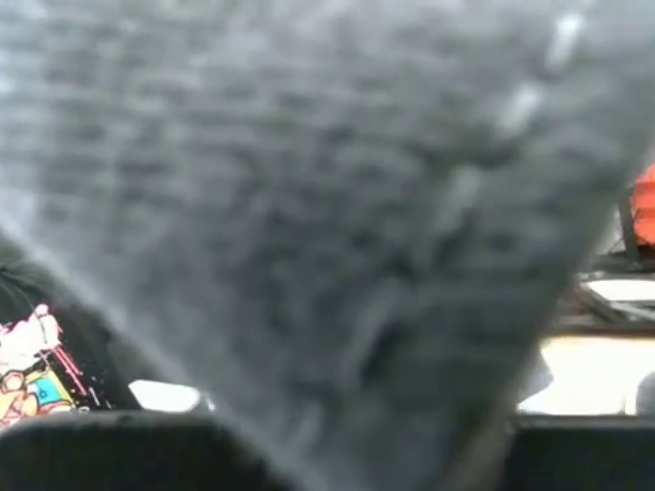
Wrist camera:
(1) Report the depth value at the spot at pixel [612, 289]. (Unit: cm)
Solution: The depth is 68.4 centimeters.
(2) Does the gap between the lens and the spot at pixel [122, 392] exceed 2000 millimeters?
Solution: No.
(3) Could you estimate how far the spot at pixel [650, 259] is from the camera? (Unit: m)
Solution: 2.430 meters or so.
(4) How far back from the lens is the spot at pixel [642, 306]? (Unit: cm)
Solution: Roughly 58.5 centimeters.
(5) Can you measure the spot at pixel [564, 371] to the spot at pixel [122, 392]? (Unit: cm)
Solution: I'd say 68.9 centimeters.
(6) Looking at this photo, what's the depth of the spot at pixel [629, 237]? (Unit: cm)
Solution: 250.7 centimeters, roughly.
